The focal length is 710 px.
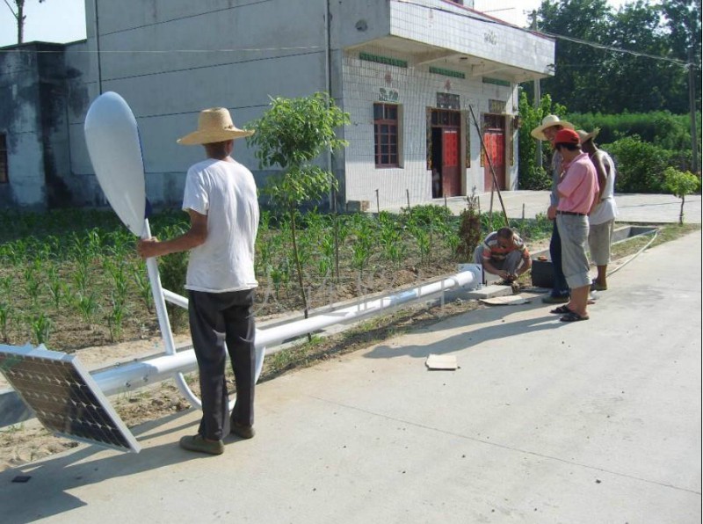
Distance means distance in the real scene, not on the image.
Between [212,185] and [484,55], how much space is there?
57.6 feet

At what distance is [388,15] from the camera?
16109mm

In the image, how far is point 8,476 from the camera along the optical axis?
3914mm

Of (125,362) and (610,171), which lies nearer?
(125,362)

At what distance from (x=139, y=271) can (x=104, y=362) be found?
2272 mm

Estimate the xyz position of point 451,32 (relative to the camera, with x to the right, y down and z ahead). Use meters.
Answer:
(2.60, -5.97, 18.45)

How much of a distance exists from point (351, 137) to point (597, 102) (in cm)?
4236

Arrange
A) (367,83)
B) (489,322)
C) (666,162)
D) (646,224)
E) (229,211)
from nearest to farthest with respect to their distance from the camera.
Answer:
(229,211), (489,322), (646,224), (367,83), (666,162)

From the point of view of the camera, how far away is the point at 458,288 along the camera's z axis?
7.96 m

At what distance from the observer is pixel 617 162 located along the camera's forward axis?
89.3ft

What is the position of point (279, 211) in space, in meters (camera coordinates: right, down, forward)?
(-1.52, -1.06, 14.87)

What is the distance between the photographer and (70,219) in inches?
723

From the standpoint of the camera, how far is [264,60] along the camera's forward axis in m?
18.4

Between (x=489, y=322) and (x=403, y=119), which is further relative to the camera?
(x=403, y=119)

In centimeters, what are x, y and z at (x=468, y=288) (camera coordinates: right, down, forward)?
(137, 31, 826)

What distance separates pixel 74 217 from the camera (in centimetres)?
1880

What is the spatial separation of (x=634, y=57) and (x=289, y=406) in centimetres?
5500

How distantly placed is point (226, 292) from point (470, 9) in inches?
696

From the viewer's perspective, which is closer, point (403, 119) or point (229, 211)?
point (229, 211)

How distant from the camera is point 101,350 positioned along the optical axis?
20.4 ft

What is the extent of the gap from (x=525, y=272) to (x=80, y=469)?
6.89 meters

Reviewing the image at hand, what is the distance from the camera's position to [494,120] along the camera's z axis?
24.3 m

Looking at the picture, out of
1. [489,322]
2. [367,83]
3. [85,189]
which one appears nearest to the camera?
[489,322]
